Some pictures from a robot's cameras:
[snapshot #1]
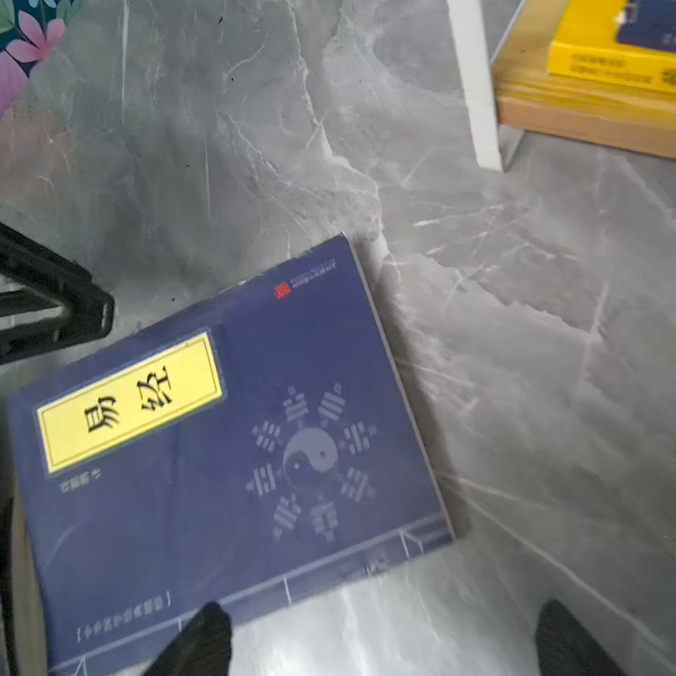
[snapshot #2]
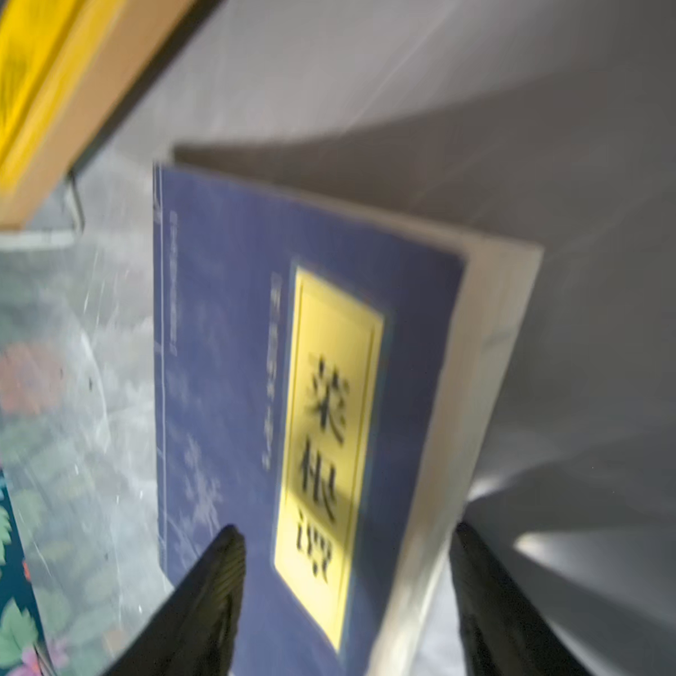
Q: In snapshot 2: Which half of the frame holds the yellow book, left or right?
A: left
